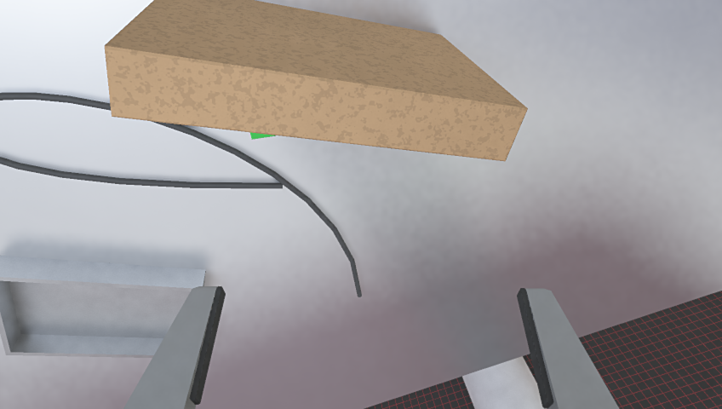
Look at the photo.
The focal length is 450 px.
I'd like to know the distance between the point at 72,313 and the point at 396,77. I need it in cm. around 32.0 cm
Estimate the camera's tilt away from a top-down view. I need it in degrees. around 36 degrees
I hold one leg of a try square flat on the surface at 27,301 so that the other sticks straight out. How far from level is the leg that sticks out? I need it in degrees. around 90 degrees
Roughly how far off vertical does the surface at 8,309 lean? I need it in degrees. around 0 degrees
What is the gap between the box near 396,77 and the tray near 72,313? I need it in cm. around 17.5 cm
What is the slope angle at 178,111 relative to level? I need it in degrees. around 0 degrees
